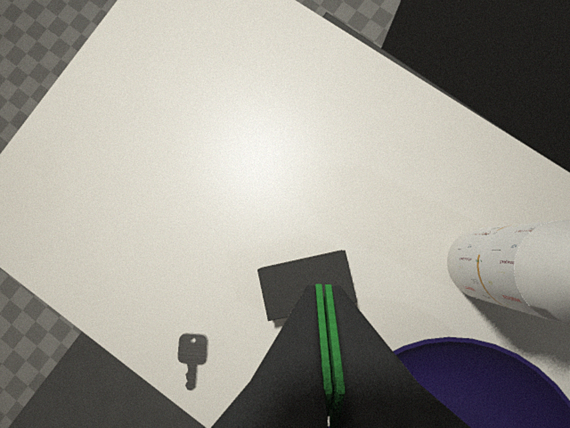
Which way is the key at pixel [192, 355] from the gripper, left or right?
Left.

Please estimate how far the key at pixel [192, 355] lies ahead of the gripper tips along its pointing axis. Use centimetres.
9.6 centimetres.

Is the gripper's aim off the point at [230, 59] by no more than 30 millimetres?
No.

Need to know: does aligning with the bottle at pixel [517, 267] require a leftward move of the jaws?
No.

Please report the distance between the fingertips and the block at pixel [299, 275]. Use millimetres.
154 millimetres.

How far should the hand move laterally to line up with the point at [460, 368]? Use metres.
Right 0.118 metres.

